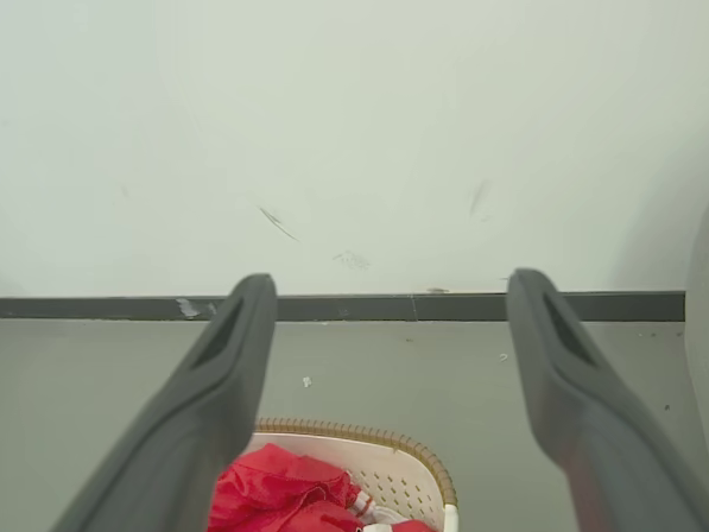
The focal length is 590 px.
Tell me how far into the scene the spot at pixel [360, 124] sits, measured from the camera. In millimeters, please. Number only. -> 596
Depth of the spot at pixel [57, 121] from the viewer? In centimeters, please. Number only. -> 70
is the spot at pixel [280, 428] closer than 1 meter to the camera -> Yes
